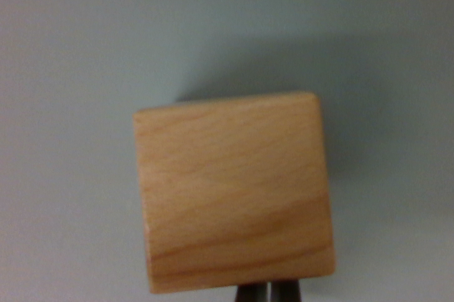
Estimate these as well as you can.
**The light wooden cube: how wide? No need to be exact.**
0.04 metres

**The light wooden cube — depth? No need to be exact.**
0.12 metres

